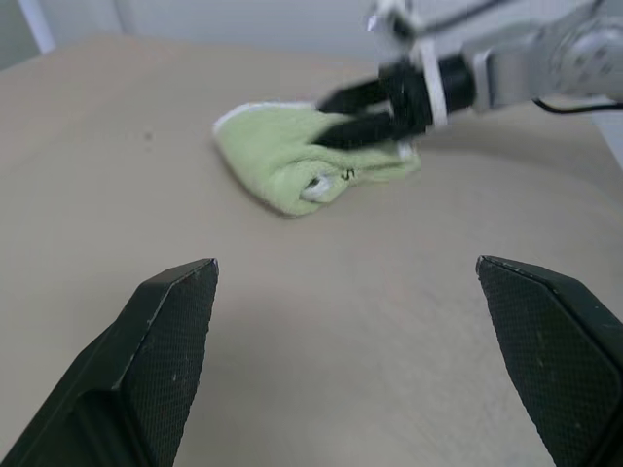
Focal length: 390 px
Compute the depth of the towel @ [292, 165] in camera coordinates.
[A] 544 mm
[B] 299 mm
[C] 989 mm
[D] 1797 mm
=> [B] 299 mm
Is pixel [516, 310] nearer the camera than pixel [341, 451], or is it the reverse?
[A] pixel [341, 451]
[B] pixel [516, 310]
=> [B] pixel [516, 310]
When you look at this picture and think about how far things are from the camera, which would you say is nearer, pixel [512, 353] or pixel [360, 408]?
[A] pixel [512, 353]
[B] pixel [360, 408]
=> [A] pixel [512, 353]
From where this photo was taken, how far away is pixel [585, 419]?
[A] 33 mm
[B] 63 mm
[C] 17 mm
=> [B] 63 mm
